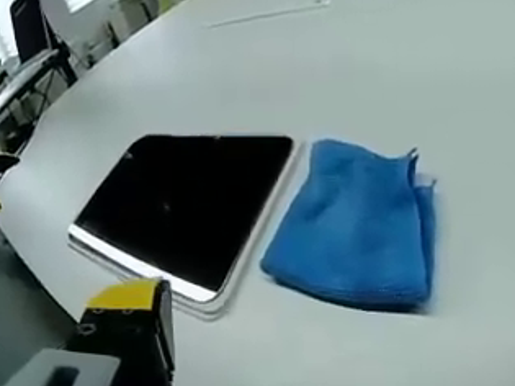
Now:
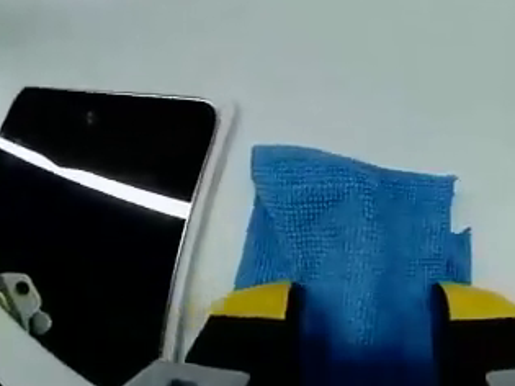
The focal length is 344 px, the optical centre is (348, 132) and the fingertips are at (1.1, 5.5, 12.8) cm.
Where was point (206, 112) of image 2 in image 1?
[286, 141]
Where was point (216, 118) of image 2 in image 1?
[292, 144]
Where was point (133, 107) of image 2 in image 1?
[231, 142]
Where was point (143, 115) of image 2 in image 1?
[240, 145]
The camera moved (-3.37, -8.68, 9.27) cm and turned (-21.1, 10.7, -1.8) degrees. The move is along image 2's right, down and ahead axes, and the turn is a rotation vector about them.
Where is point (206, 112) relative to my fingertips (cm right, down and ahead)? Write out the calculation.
Same point in image 1: (286, 141)
Lens distortion: small
Corrected for the turn = (286, 141) rotated by (21.1, -10.7, 1.8) degrees = (211, 2)
Shift in y = 2 − 112 = -110 px
Pixels from centre = 2 − 132 = -130 px
Depth = (focal length × move down − pixels from centre × move ahead) / shift = (344 × (-8.68) − (-130) × 9.27) / (-110) = (-2985.92 − (-1205.1)) / (-110) = -1780.82 / (-110) = 16.2 cm
Right of the camera ≈ -7.1 cm
Down from the camera ≈ -1.0 cm
From the fingertips = (right, down, depth) − fingertips = (-7.1, -1.0, 16.2) − (1.1, 5.5, 12.8) = (-8.2, -6.5, 3.4) cm
Between the fingers? no
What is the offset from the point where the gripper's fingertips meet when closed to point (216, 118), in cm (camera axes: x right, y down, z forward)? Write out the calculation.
Same point in image 1: (292, 144)
Lens distortion: small
Corrected for the turn = (292, 144) rotated by (21.1, -10.7, 1.8) degrees = (219, 6)
Shift in y = 6 − 118 = -112 px
Pixels from centre = 6 − 132 = -126 px
Depth = (focal length × move down − pixels from centre × move ahead) / shift = (344 × (-8.68) − (-126) × 9.27) / (-112) = (-2985.92 − (-1168.02)) / (-112) = -1817.9 / (-112) = 16.2 cm
Right of the camera ≈ -6.6 cm
Down from the camera ≈ -0.7 cm
From the fingertips = (right, down, depth) − fingertips = (-6.6, -0.7, 16.2) − (1.1, 5.5, 12.8) = (-7.7, -6.2, 3.4) cm
Between the fingers? no
